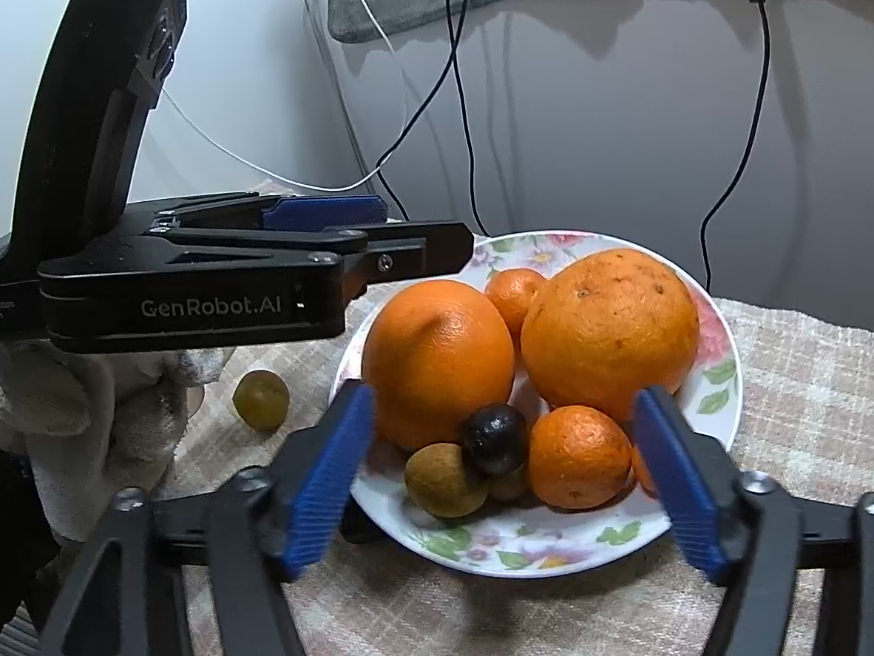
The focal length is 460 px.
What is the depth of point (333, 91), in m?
0.54
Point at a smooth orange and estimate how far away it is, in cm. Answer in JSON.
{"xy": [609, 327], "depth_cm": 15.6}
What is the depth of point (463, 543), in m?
0.14
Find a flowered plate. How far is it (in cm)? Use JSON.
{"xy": [523, 540], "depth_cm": 13.7}
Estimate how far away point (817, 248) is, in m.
0.32
